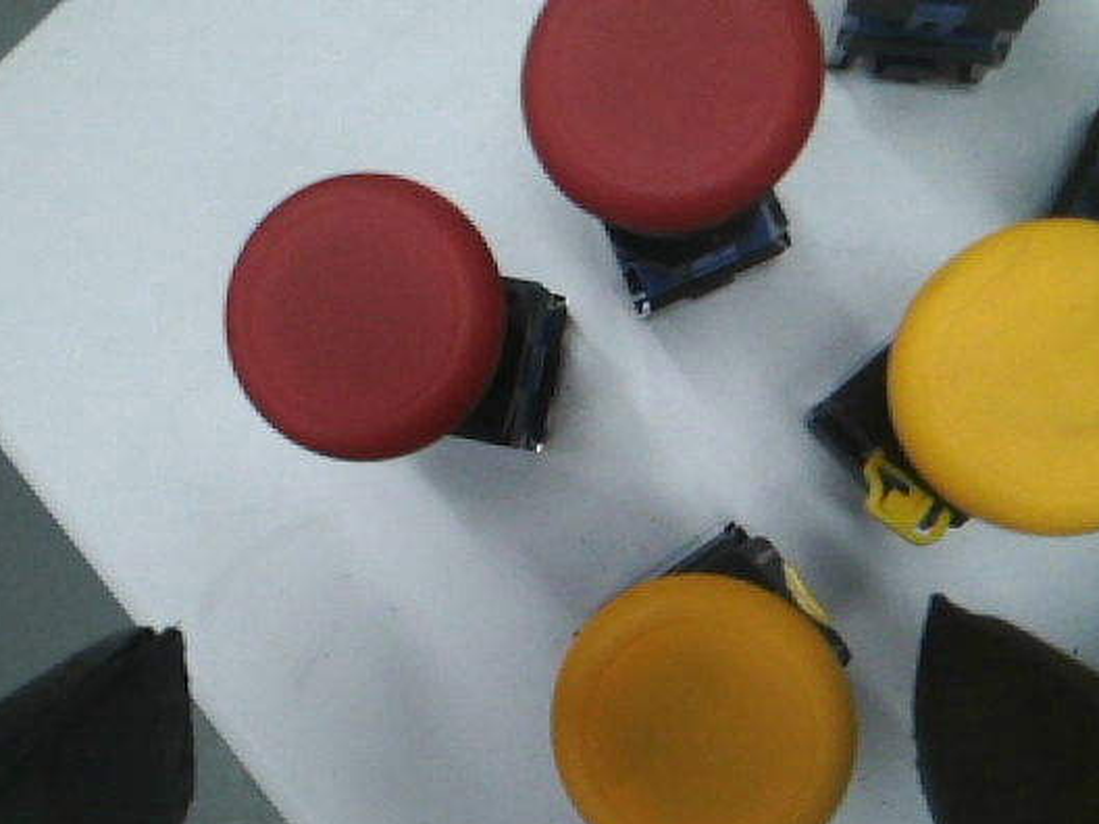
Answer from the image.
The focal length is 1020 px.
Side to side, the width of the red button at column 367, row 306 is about 4 cm.
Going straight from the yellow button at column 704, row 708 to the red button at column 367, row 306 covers 7 cm.
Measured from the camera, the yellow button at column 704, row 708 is 13 cm away.
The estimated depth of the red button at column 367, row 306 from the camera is 13 cm.
